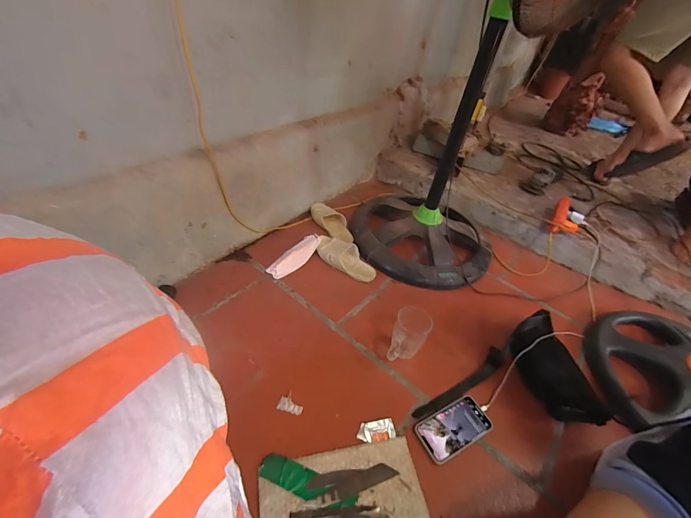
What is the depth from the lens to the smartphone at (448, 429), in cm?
67.9
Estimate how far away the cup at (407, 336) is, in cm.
77.1
